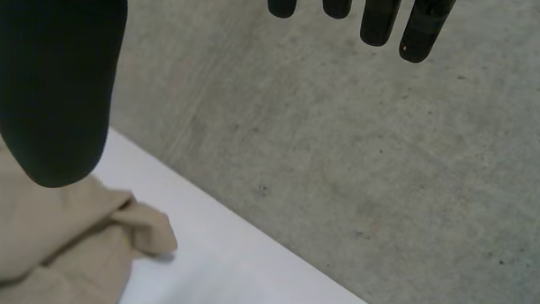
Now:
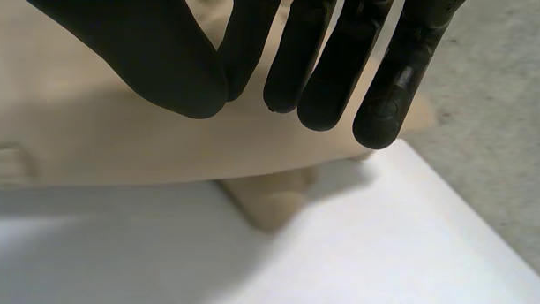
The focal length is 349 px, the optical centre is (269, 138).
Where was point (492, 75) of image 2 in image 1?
[288, 152]
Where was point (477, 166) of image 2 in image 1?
[298, 224]
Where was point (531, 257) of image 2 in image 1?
[352, 285]
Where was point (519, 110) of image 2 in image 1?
[313, 175]
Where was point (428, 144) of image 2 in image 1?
[258, 214]
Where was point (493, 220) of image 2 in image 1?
[320, 264]
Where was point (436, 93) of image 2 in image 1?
[253, 172]
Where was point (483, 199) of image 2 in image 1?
[308, 249]
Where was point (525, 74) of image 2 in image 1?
[309, 148]
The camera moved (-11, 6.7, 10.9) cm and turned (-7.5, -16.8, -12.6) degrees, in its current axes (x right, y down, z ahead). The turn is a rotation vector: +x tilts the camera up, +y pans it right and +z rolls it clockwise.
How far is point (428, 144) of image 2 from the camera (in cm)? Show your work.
Same point in image 1: (258, 214)
Lens distortion: small
Without the rotation = (258, 214) rotated by (7.5, 16.8, 12.6) degrees = (349, 176)
Shift in x = 349 - 428 = -79 px
Pixels from centre = 349 - 269 = 80 px
Depth = (focal length * move right - pixels from centre * move ahead) / shift = (349 * (-11) - 80 * 10.9) / (-79) = (-3839 - 872) / (-79) = -4711 / (-79) = 59.6 cm
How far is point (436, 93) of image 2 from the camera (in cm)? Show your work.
Same point in image 1: (253, 172)
Lens distortion: small
Without the rotation = (253, 172) rotated by (7.5, 16.8, 12.6) degrees = (354, 134)
Shift in x = 354 - 436 = -82 px
Pixels from centre = 354 - 269 = 85 px
Depth = (focal length * move right - pixels from centre * move ahead) / shift = (349 * (-11) - 85 * 10.9) / (-82) = (-3839 - 926.5) / (-82) = -4765.5 / (-82) = 58.1 cm
